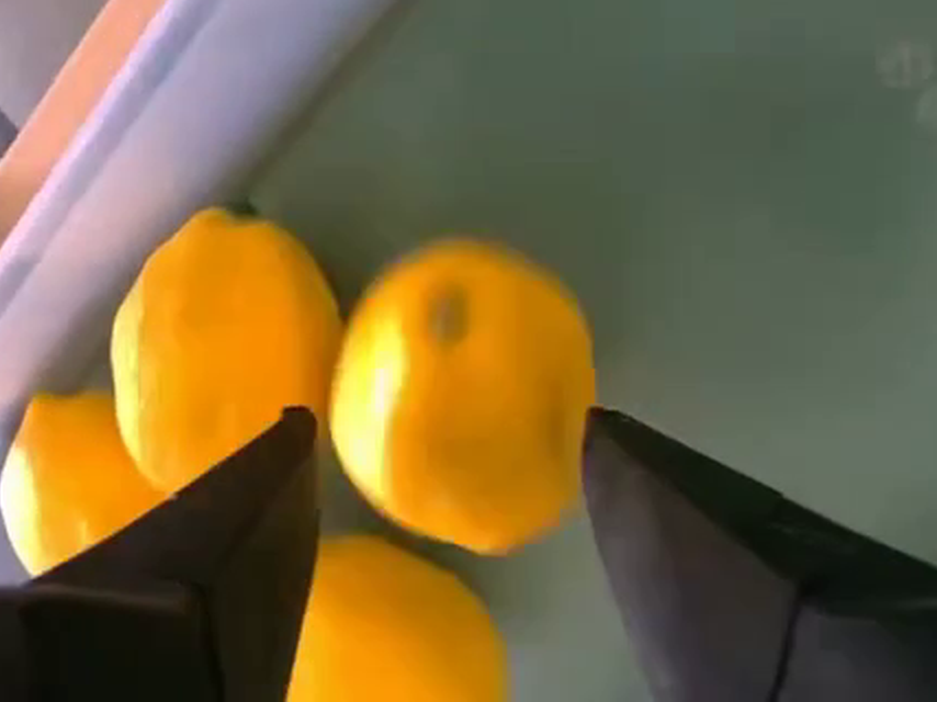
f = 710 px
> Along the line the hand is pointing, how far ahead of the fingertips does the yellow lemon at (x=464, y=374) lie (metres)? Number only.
0.016
